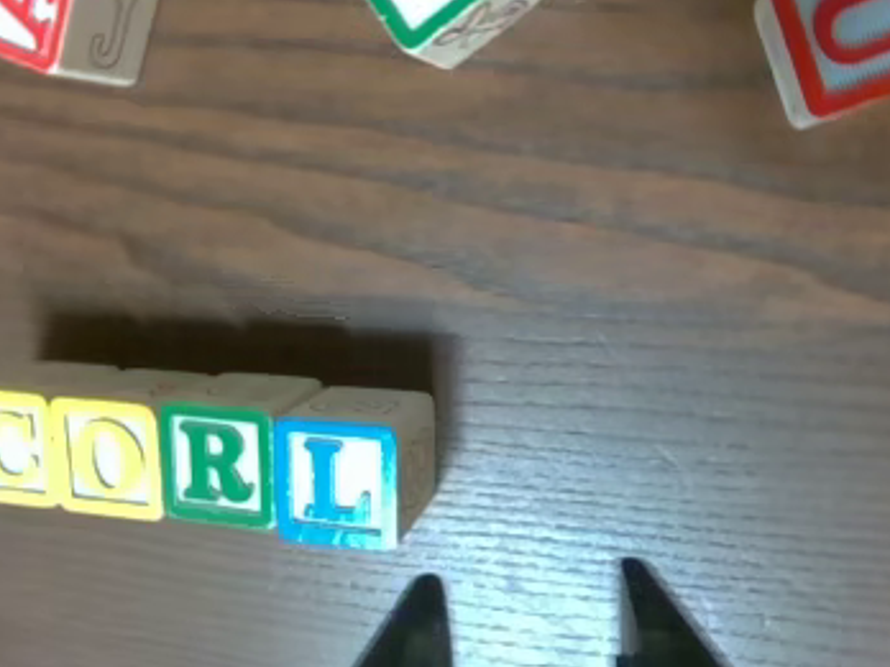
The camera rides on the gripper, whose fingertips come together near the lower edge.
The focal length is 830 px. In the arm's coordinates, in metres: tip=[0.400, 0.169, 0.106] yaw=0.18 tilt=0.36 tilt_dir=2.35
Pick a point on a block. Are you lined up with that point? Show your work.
Block: at (863, 24)
Going straight down, the gripper lands at: (604, 413)
Error right in the picture ≈ 0.049 m
Error up in the picture ≈ 0.083 m
Picture right, in the arm's axes = (cos(yaw), sin(yaw)) = (cos(0.18), sin(0.18)) = (0.984, 0.179)
Picture up, in the arm's axes = (-sin(yaw), cos(yaw)) = (-0.179, 0.984)
Move = error right × picture right + error up × picture up = 0.049 × (0.984, 0.179) + 0.083 × (-0.179, 0.984) = (0.033, 0.090) m
Goal = tip + move = (0.400, 0.169) + (0.033, 0.090) = (0.433, 0.259) m
Distance to move = √(0.033² + 0.090²) = 0.096 m
Lined up (within 0.02 m)? 0.096 ≥ 0.02, so no
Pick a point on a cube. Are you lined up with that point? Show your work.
Cube: at (57, 1)
Going straight down, the gripper lands at: (604, 413)
Error right in the picture ≈ -0.119 m
Error up in the picture ≈ 0.096 m
Picture right, in the arm's axes = (cos(yaw), sin(yaw)) = (cos(0.18), sin(0.18)) = (0.984, 0.179)
Picture up, in the arm's axes = (-sin(yaw), cos(yaw)) = (-0.179, 0.984)
Move = error right × picture right + error up × picture up = -0.119 × (0.984, 0.179) + 0.096 × (-0.179, 0.984) = (-0.134, 0.073) m
Goal = tip + move = (0.400, 0.169) + (-0.134, 0.073) = (0.266, 0.242) m
Distance to move = √((-0.134)² + 0.073²) = 0.153 m
Lined up (within 0.02 m)? 0.153 ≥ 0.02, so no
